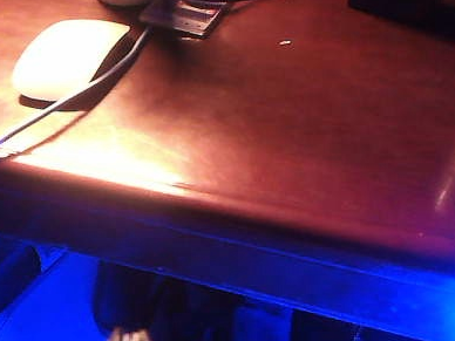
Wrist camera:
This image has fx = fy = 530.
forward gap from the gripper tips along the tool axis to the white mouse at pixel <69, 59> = 0.285 meters.
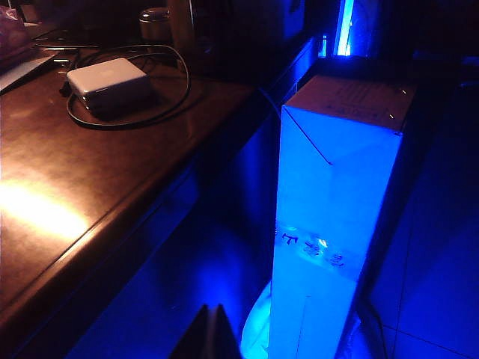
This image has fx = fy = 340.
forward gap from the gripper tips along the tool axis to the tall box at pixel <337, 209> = 0.241 meters.
